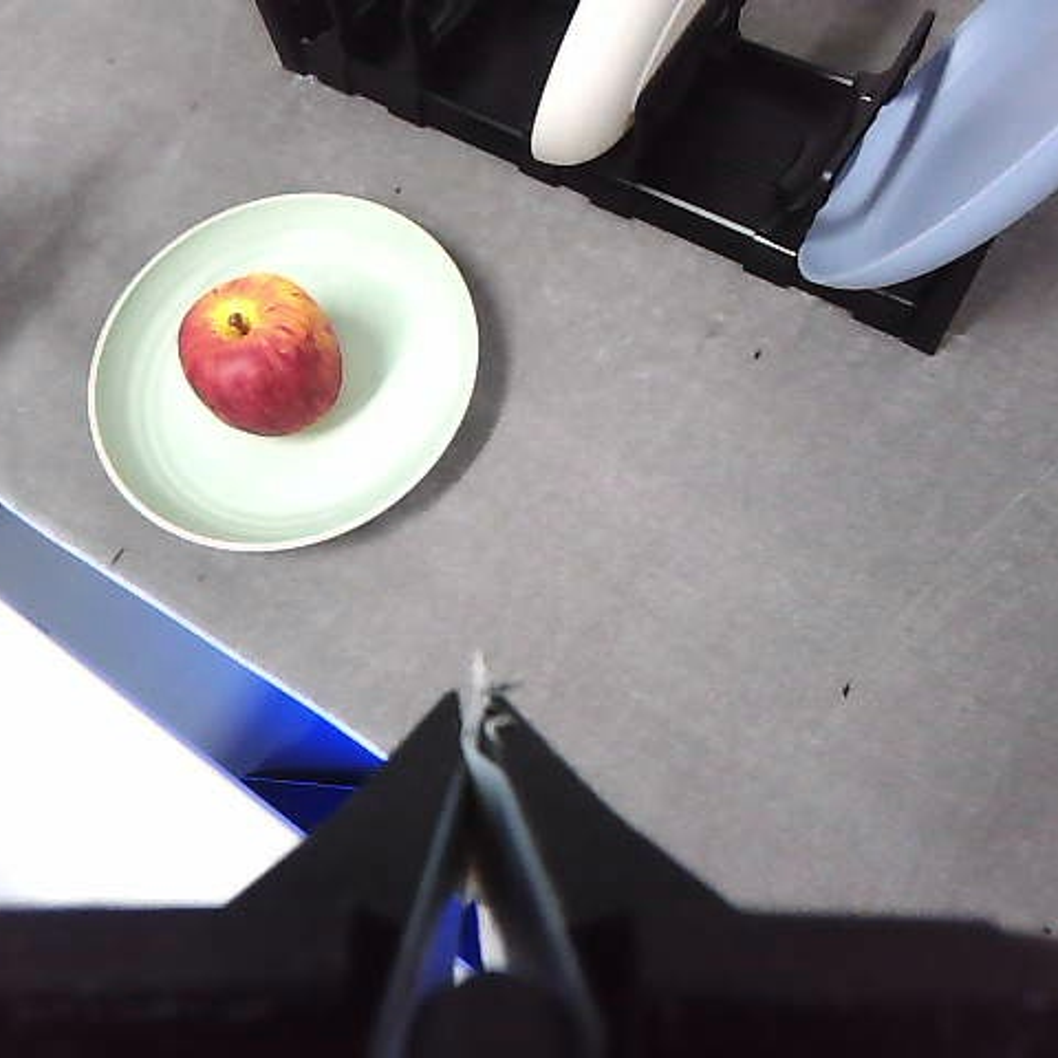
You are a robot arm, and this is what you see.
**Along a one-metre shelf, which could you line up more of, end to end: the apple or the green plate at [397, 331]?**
the apple

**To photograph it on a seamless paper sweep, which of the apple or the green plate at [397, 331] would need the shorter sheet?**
the apple

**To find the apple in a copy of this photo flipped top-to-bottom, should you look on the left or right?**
left

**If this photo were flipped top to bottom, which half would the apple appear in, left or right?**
left

